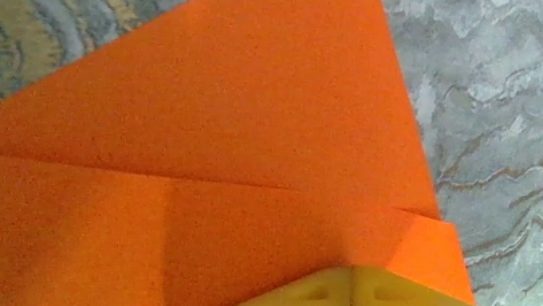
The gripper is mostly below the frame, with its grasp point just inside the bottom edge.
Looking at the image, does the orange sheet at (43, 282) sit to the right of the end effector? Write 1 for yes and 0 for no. 0
